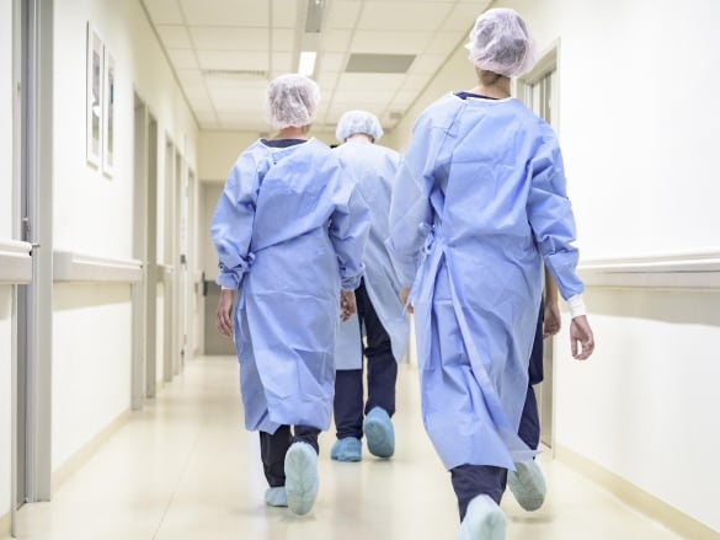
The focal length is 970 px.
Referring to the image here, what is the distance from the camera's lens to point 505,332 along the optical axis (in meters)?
2.65

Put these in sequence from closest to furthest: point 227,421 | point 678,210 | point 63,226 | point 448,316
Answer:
point 448,316 < point 678,210 < point 63,226 < point 227,421

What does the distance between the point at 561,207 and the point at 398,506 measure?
1399 millimetres

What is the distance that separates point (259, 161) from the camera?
3374 millimetres

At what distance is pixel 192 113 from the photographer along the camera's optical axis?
1095cm

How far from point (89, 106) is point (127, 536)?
2.23 m

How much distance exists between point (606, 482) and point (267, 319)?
1.52 meters

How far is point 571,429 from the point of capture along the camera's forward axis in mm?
4342

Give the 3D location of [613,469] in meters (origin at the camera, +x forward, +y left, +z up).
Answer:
(3.70, -0.97, -0.77)

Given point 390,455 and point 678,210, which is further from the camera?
point 390,455

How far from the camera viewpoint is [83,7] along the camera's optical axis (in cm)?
439

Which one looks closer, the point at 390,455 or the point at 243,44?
the point at 390,455

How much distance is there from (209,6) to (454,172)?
4315 millimetres

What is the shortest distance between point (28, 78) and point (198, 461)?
1.85 meters

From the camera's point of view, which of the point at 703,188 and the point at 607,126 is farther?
the point at 607,126

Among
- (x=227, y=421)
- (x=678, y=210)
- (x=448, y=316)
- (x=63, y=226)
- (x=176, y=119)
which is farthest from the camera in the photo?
(x=176, y=119)

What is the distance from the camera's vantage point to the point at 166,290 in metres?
8.35

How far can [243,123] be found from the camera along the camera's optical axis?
460 inches

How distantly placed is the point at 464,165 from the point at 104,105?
2854 mm

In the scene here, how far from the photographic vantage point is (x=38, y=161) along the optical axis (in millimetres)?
3660

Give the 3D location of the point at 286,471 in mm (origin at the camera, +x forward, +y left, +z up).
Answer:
(3171, 241, -658)

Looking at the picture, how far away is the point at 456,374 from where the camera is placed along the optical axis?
8.53 feet

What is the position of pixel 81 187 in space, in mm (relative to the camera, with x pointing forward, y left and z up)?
(4343, 1236, 367)
